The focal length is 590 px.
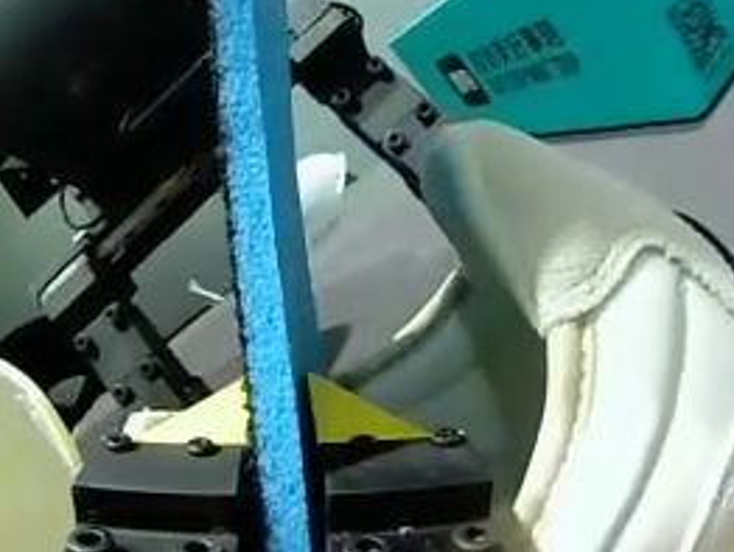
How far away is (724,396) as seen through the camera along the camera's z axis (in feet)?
0.30

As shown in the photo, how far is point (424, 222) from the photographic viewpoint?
52.4cm

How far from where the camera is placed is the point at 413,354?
0.14 metres

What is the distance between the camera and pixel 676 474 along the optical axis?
84 mm

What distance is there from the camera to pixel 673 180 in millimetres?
278

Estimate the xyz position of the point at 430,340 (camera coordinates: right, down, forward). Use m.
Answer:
(0.015, 0.015, 0.138)

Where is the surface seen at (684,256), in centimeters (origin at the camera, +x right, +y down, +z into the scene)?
(6.0, -0.1, 10.1)

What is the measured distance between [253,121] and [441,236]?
0.40 metres

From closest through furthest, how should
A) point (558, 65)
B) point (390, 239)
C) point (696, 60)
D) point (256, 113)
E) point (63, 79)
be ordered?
1. point (256, 113)
2. point (63, 79)
3. point (696, 60)
4. point (558, 65)
5. point (390, 239)

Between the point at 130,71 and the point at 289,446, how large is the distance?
115 mm

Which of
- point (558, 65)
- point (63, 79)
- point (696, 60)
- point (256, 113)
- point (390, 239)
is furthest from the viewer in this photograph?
point (390, 239)

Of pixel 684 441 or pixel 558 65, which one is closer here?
pixel 684 441

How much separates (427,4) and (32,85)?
2.70m

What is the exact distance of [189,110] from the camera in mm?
166

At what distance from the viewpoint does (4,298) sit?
2285 mm

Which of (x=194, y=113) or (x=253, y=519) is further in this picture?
(x=194, y=113)

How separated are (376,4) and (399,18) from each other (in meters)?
0.12

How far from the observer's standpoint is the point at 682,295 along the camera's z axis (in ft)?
0.32

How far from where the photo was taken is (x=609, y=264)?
100 mm

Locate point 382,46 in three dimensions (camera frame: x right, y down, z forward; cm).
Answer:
(8.4, -101.4, 250.4)

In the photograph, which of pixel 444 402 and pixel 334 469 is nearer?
pixel 334 469

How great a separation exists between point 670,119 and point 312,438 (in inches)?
12.48

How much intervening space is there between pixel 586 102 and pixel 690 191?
5.76 inches
